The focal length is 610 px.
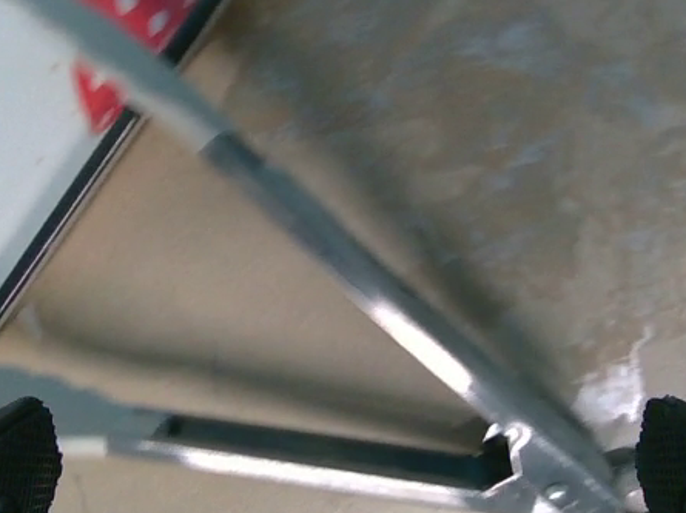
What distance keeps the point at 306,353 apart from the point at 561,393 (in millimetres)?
76

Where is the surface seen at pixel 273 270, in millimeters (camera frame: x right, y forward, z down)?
(-22, 193, 4)

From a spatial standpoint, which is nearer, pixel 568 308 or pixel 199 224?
pixel 568 308

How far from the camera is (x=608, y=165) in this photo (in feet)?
0.538

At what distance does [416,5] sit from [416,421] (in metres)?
0.124

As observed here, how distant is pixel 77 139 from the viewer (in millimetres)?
206

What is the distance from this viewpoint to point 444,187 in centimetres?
17.7

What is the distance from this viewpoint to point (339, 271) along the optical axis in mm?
153

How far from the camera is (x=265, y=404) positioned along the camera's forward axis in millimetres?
197

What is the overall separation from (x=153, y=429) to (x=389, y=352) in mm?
73

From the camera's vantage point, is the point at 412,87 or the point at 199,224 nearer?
the point at 412,87

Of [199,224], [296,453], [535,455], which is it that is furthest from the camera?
[199,224]

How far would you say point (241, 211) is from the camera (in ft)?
0.638

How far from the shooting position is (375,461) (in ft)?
0.553

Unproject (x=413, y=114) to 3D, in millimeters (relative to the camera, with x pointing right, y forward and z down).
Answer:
(21, 177, -42)

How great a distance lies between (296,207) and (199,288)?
0.063 meters

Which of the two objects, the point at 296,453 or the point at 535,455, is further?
the point at 296,453

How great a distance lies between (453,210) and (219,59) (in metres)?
0.090

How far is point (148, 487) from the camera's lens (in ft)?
0.696

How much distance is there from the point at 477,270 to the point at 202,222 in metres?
0.089

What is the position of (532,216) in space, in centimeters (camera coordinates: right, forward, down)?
(5.3, 17.1, -1.1)

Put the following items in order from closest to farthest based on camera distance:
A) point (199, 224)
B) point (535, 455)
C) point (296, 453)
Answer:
point (535, 455) → point (296, 453) → point (199, 224)

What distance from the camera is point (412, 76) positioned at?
176 millimetres
